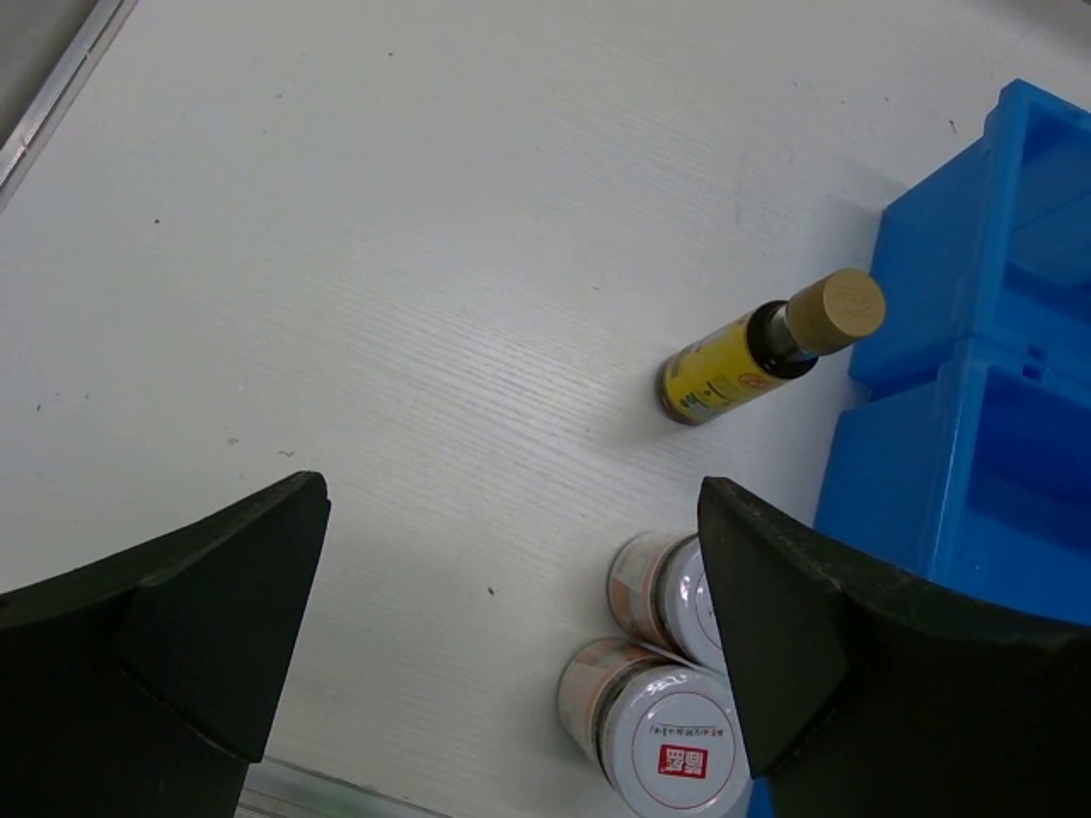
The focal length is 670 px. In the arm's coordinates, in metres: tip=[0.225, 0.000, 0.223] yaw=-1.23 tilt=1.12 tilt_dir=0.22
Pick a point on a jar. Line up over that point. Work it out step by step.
Jar: at (650, 720)
Where the gripper would land: (430, 532)
Gap right in the picture ~ 0.082 m
Gap up in the picture ~ -0.077 m
Picture right, in the arm's axes = (cos(yaw), sin(yaw)) = (cos(-1.23), sin(-1.23)) = (0.334, -0.942)
Picture up, in the arm's axes = (-sin(yaw), cos(yaw)) = (0.942, 0.334)
Move = gap right * picture right + gap up * picture up = 0.082 * (0.334, -0.942) + (-0.077) * (0.942, 0.334) = (-0.045, -0.103) m
Goal = tip + move = (0.225, 0.000) + (-0.045, -0.103) = (0.180, -0.103) m
Distance to move = sqrt((-0.045)**2 + (-0.103)**2) = 0.112 m
Already lined up (within 0.02 m)? 0.112 >= 0.02, so no
